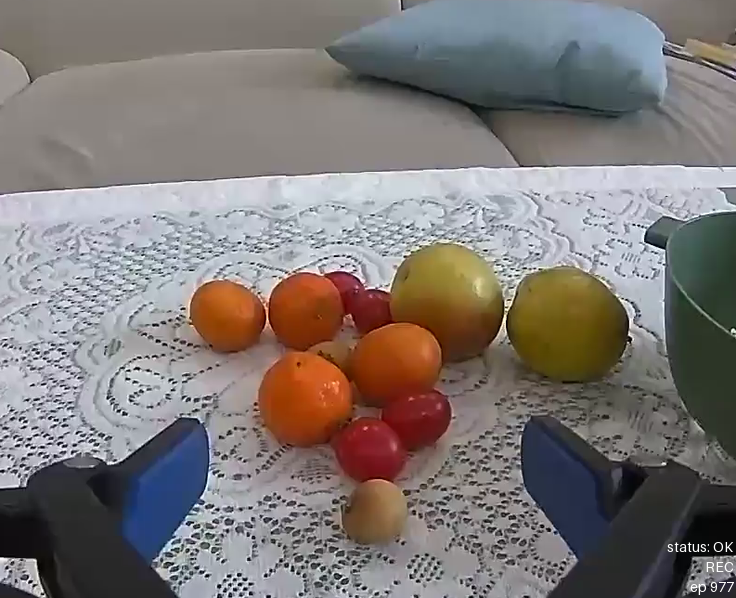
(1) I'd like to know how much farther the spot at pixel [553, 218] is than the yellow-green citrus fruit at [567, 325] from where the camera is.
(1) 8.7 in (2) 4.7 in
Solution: 1
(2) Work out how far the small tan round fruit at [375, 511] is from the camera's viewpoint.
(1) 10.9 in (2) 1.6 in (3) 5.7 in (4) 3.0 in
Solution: 1
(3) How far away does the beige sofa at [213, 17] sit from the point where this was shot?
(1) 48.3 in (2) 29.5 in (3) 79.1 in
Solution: 1
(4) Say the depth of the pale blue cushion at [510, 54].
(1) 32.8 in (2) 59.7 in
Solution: 1
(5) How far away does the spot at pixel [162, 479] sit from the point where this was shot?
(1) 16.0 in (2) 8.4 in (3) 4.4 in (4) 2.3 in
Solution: 3
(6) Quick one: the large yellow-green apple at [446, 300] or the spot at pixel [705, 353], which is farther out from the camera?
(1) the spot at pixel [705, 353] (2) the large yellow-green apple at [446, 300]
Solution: 2
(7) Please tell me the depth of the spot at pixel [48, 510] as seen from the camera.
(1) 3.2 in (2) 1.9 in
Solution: 1
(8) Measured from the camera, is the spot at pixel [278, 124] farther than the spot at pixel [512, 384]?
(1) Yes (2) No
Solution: 1
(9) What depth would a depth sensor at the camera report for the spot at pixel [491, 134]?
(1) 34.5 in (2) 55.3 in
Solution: 1
